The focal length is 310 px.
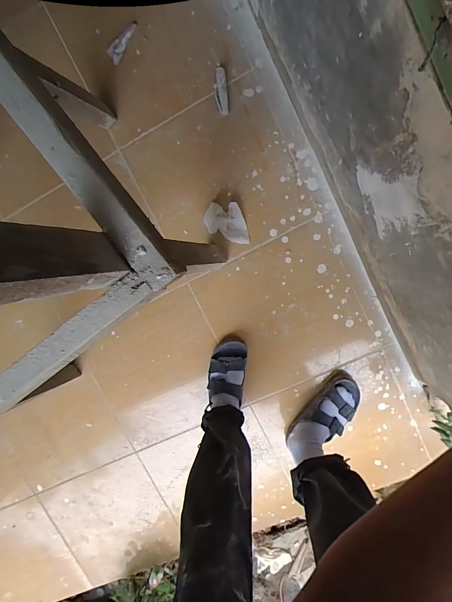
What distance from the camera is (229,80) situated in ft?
2.494

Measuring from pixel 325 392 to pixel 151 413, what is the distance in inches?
20.09

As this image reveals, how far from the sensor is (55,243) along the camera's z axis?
0.305 meters

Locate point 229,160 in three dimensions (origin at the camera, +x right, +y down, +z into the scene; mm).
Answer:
(9, -366, 796)

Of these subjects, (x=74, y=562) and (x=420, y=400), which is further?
(x=74, y=562)

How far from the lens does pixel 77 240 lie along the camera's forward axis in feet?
1.099

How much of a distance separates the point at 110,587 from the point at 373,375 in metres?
1.103

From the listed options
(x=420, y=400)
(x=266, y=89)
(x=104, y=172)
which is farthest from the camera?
(x=420, y=400)

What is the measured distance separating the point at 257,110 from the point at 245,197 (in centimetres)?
21.5

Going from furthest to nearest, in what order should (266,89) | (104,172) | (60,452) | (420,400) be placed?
1. (60,452)
2. (420,400)
3. (266,89)
4. (104,172)

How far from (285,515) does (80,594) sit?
0.751 meters

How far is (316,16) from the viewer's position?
48.3 cm

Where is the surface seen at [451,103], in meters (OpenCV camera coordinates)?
(0.239, -0.210, 0.323)

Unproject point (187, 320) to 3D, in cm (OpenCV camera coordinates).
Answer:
(-11.0, 5.5, 86.7)

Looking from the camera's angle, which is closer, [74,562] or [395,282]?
[395,282]

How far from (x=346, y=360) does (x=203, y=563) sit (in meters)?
0.610

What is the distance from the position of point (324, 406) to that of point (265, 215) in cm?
53.7

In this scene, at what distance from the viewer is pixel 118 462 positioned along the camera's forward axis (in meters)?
0.930

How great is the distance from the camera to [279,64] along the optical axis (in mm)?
717

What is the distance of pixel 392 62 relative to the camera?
37.4cm

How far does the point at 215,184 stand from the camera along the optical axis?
807 mm

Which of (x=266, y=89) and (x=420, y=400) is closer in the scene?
(x=266, y=89)

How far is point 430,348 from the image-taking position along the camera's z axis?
25.66 inches
